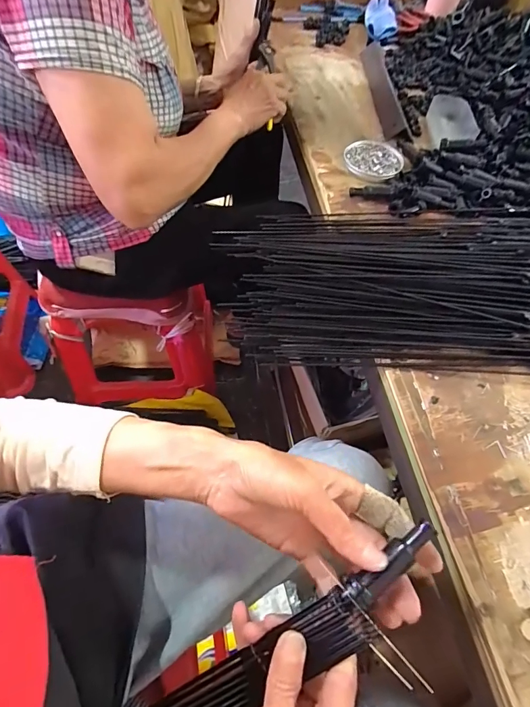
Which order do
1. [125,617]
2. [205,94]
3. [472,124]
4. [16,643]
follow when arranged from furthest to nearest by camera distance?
[205,94]
[472,124]
[125,617]
[16,643]

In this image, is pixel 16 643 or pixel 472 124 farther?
pixel 472 124

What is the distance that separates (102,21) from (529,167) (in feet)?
1.953

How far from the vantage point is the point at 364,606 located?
241 millimetres

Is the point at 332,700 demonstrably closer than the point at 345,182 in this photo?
Yes

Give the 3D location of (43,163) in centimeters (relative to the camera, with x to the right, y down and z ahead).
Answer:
(-31.3, -26.8, 56.0)

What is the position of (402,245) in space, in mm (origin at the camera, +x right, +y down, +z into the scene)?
(167, -132, 481)

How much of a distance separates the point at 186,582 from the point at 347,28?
1.058 metres

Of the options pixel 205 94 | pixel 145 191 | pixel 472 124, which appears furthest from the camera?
pixel 205 94

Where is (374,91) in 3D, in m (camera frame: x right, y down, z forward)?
(0.199, -0.475, 0.718)

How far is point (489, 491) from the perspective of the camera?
366 millimetres

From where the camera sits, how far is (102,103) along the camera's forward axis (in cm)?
44.7

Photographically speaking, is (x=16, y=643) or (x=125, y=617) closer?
(x=16, y=643)

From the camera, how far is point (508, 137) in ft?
1.979

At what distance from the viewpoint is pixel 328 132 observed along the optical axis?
65.2cm

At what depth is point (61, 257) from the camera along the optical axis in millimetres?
649

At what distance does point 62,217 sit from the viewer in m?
0.617

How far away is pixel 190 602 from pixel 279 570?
0.308 feet

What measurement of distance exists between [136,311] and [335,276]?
0.487 m

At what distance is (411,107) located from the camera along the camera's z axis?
27.72 inches

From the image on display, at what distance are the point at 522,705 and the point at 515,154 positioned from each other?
0.661 m

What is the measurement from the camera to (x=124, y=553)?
39.1 cm

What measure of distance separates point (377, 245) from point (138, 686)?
0.527 metres
